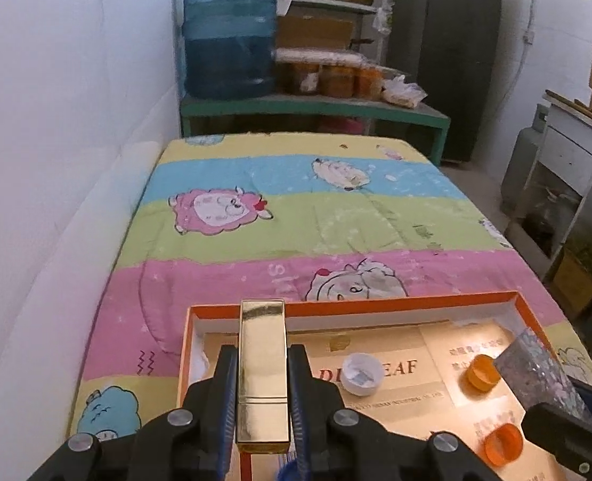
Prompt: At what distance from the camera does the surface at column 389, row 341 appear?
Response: Around 24.5 cm.

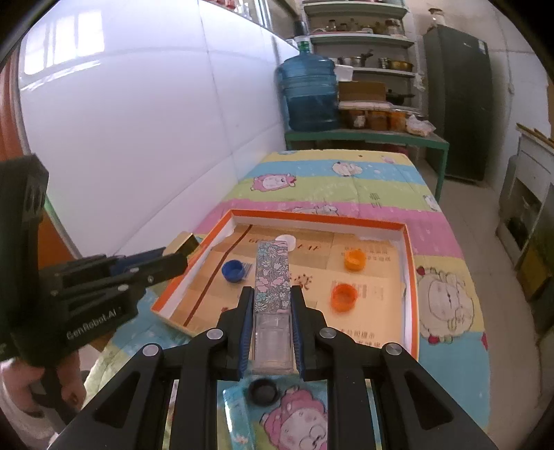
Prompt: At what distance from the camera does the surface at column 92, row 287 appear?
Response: Around 8.7 cm.

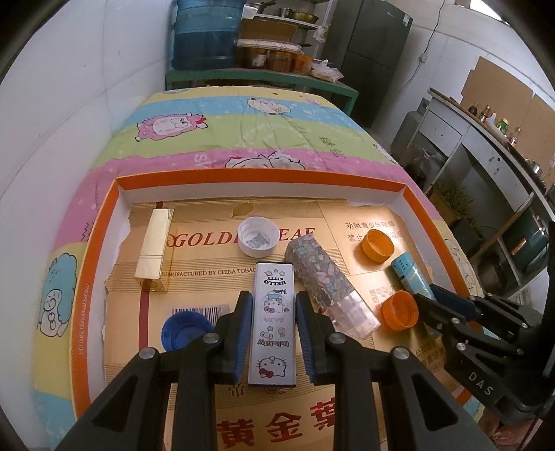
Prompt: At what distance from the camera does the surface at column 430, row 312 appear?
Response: Around 12.3 cm.

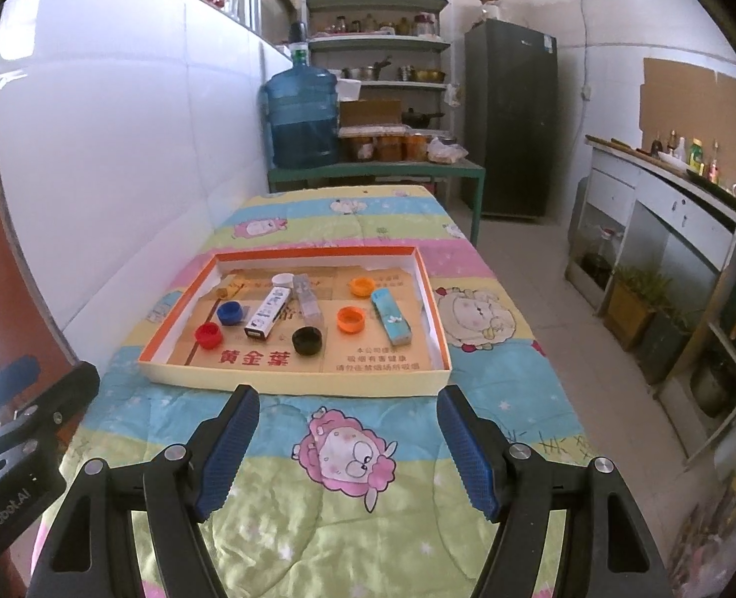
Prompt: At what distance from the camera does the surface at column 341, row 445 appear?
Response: Around 21.8 cm.

